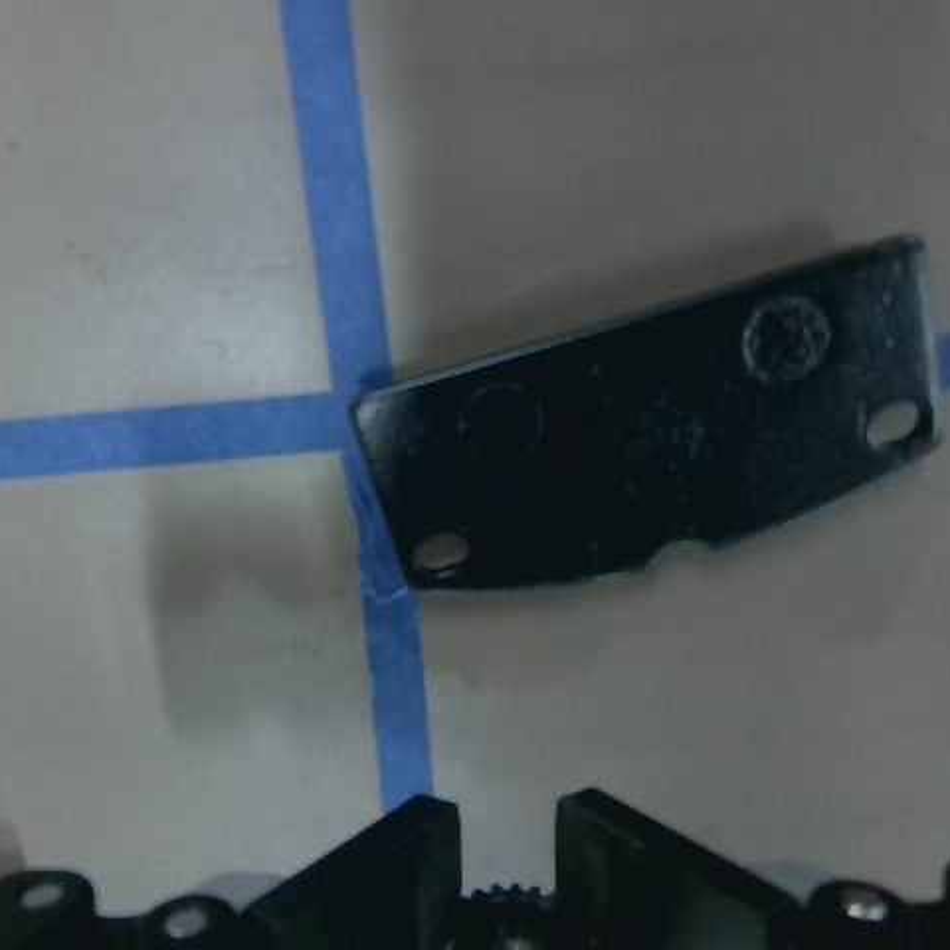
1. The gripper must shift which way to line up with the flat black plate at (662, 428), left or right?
right
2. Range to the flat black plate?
approximately 14.3 cm
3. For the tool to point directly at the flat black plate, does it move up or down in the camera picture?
up
